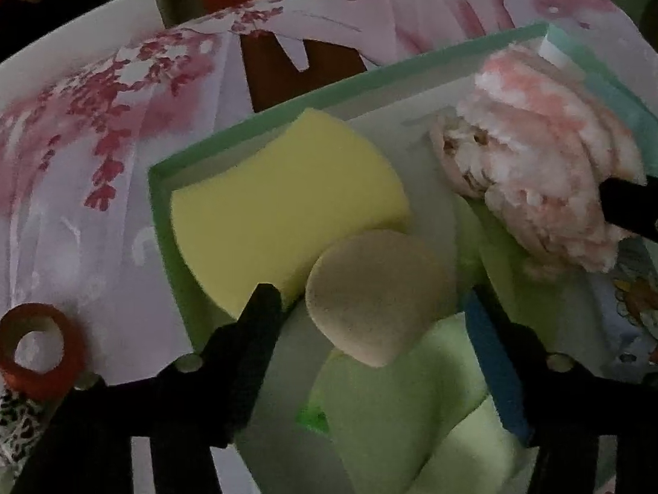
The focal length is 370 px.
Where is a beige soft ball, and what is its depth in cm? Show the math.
Location: (377, 289)
Edges: (324, 334), (430, 249)
Size in pixels = sqrt((430 - 324)^2 + (334 - 249)^2) = 136 px
Physical size: about 5.0 cm
Distance from the camera = focal length * physical size / size in pixels = 370 * 5.0 / 136 = 13.6 cm
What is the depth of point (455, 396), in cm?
12.0
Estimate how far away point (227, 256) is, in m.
0.14
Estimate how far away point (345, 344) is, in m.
0.12
